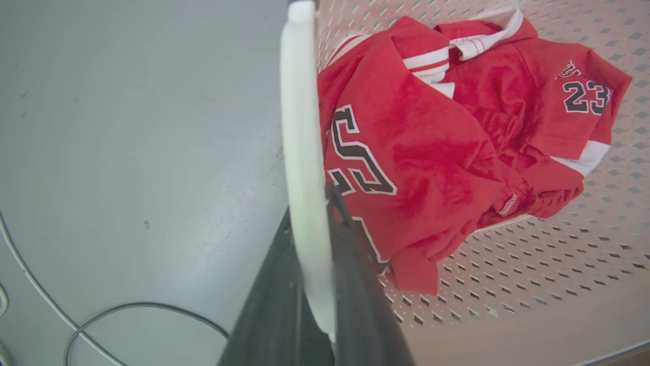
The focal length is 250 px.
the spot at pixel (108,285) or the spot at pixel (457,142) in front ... the spot at pixel (457,142)
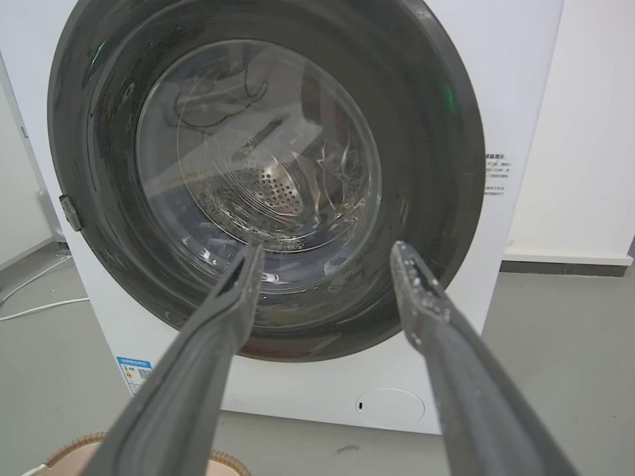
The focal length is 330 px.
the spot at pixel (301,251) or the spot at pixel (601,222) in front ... the spot at pixel (301,251)
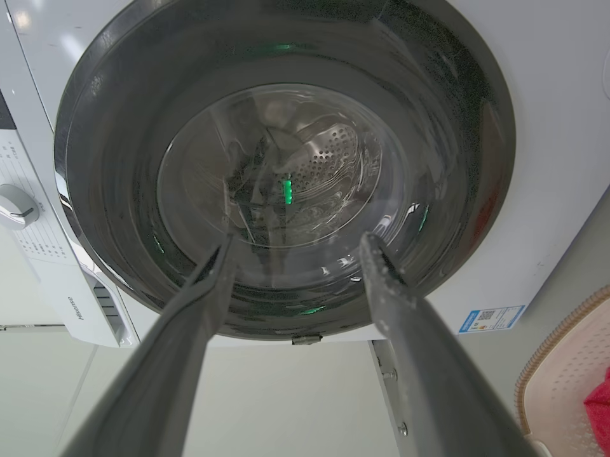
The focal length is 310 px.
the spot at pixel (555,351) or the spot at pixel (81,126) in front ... the spot at pixel (81,126)
